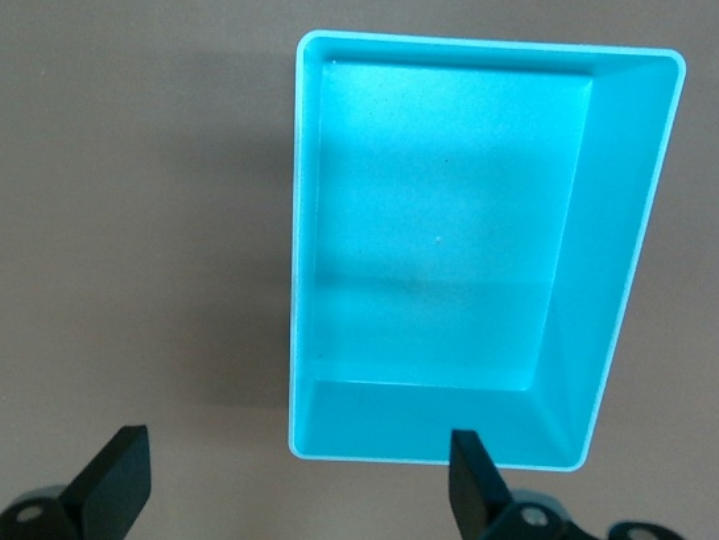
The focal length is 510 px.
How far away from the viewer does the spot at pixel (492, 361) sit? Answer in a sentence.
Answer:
The spot at pixel (492, 361) sits about 50.3 cm away.
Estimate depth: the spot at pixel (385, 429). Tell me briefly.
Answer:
Depth: 45.1 cm.
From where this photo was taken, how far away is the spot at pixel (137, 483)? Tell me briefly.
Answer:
Roughly 14.1 cm.
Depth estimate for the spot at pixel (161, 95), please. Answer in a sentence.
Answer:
That's 41.1 cm.
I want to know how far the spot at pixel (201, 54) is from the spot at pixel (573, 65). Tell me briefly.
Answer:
Straight line: 28.9 cm.
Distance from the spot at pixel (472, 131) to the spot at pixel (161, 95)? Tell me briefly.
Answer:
About 26.0 cm.
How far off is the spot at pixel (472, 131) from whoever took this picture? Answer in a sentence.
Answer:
It's roughly 42.8 cm from the lens.
